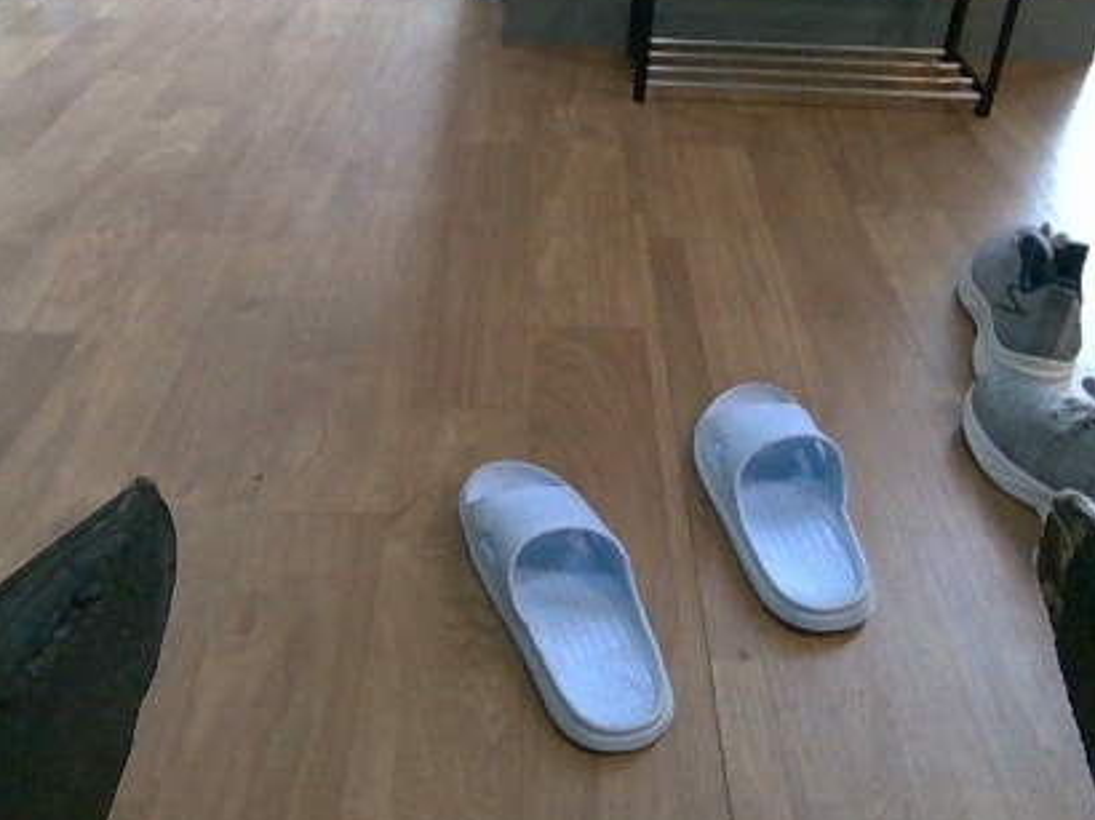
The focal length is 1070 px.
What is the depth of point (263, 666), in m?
0.680
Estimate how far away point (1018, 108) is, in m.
1.456
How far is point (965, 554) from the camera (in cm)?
77.3
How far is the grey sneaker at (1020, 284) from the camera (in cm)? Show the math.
Actual span ≈ 12.6 cm
Edge pixels: (1015, 370), (1024, 228)
Span in pixels = √((1024 - 1015)² + (370 - 228)²) = 142 px
Depth = focal length × actual span / span in pixels = 1070 × 12.6 / 142 = 94.9 cm
